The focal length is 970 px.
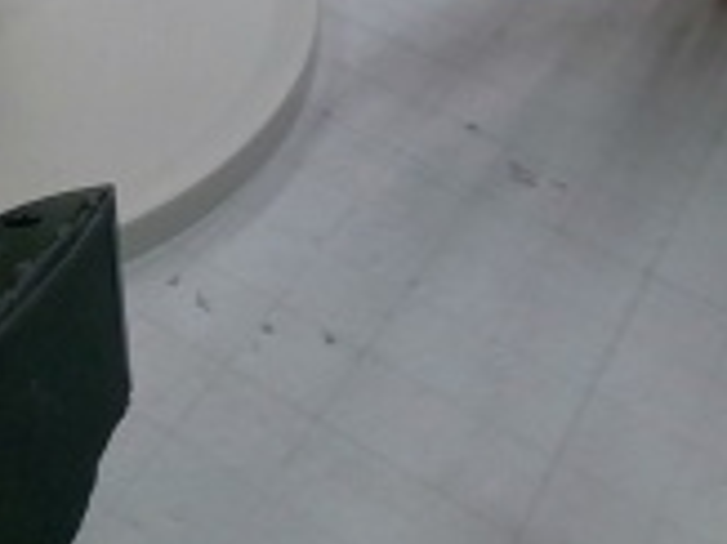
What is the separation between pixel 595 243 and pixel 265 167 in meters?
0.09

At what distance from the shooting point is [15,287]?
81mm

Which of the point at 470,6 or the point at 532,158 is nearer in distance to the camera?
the point at 532,158

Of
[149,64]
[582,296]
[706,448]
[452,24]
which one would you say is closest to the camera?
[706,448]

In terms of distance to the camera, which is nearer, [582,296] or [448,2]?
[582,296]

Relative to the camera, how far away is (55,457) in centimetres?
8.5

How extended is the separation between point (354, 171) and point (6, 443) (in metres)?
0.18

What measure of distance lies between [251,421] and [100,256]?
0.386 feet

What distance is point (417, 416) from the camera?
0.21 metres

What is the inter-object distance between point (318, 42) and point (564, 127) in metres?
0.07

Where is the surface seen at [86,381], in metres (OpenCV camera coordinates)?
(-0.026, 0.010, 0.092)

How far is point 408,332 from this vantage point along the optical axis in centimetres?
22.5

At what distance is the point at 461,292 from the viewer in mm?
233

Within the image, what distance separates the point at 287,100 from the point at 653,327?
0.11 m

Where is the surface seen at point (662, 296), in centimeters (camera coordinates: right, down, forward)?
(7.3, 0.6, 23.7)

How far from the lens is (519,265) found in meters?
0.24

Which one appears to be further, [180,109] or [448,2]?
[448,2]

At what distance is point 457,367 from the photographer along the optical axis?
220 millimetres

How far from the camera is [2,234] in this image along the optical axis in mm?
91

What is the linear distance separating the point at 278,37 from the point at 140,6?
41mm

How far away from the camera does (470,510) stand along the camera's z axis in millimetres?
201

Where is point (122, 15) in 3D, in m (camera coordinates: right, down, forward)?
(-0.067, -0.072, 0.267)

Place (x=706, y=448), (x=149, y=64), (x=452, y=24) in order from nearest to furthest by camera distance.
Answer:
1. (x=706, y=448)
2. (x=149, y=64)
3. (x=452, y=24)
